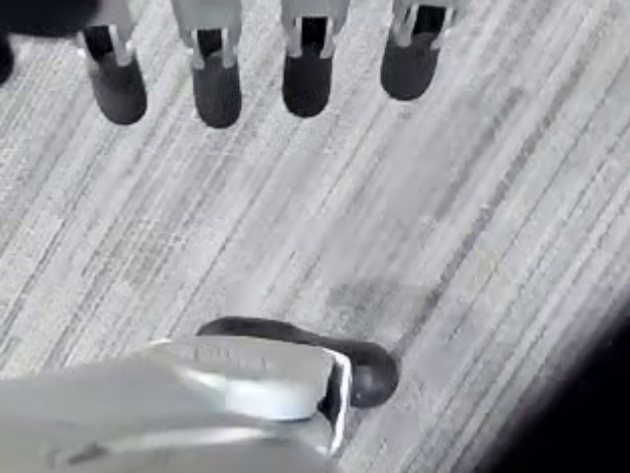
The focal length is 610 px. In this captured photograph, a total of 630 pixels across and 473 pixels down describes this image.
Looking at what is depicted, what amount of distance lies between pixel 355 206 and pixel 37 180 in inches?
13.48

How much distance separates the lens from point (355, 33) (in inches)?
23.52

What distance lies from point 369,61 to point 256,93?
0.113m

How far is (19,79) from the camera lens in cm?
63.7

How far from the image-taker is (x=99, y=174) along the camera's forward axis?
2.022 ft

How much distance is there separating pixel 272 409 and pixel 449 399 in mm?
337

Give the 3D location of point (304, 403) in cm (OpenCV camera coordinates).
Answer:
(-0.5, 7.3, 27.2)

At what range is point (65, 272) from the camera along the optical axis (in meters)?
0.611

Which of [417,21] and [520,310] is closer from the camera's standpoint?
[417,21]

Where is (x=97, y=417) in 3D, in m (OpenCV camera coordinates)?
(-0.057, 0.048, 0.155)

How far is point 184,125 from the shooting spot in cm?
61.1

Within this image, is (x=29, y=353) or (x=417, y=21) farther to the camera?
(x=29, y=353)

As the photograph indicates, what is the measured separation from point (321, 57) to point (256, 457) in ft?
0.407

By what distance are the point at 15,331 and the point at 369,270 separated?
0.375 metres

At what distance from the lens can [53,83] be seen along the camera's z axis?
0.631 meters

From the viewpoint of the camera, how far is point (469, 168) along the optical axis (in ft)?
1.898

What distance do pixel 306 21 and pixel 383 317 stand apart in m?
0.430

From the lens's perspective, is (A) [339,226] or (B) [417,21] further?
(A) [339,226]

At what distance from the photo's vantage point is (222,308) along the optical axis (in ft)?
1.947

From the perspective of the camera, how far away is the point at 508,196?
1.881 feet

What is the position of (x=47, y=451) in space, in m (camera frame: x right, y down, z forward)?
(-0.070, 0.057, 0.153)
